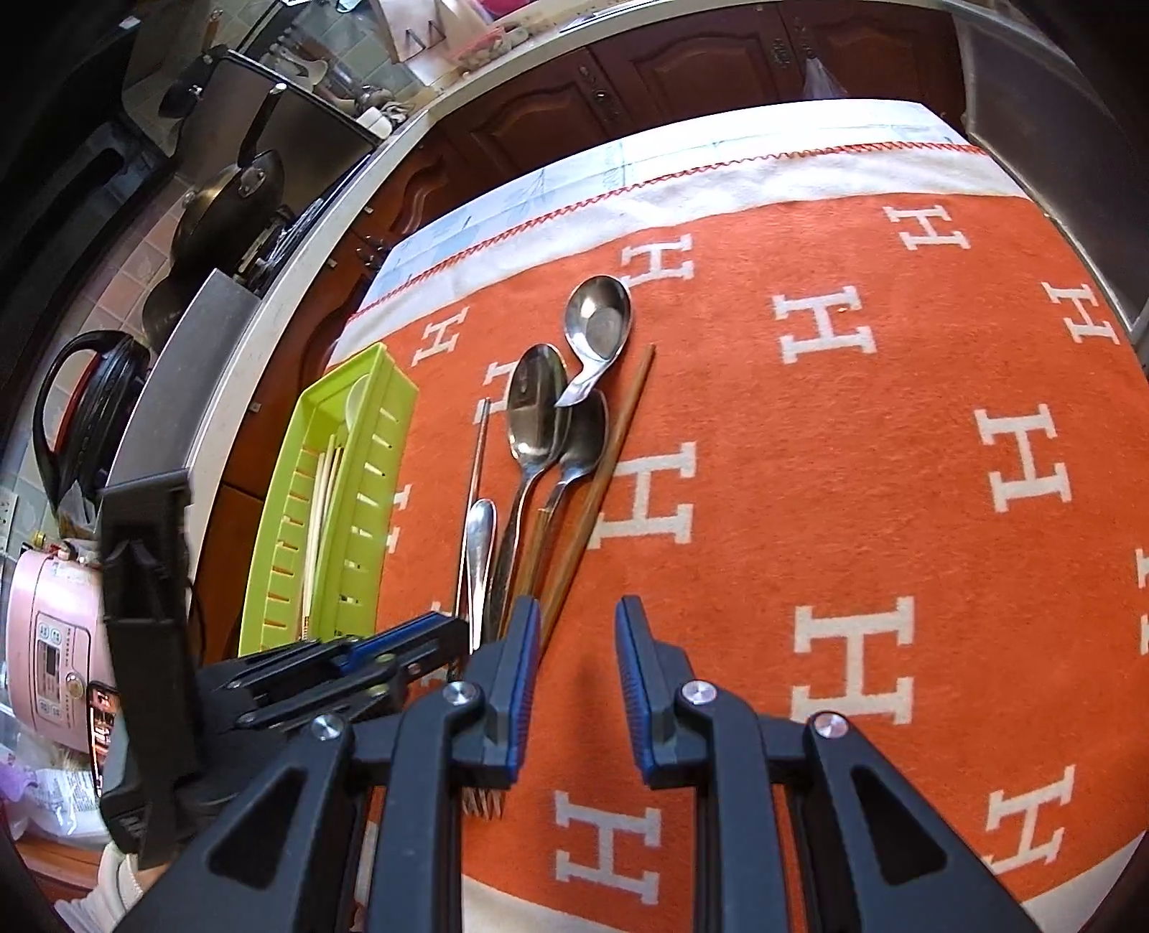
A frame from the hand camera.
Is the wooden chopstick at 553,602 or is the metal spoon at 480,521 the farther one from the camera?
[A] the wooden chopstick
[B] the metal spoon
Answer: B
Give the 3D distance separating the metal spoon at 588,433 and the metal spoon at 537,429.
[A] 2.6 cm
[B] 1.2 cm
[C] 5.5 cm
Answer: A
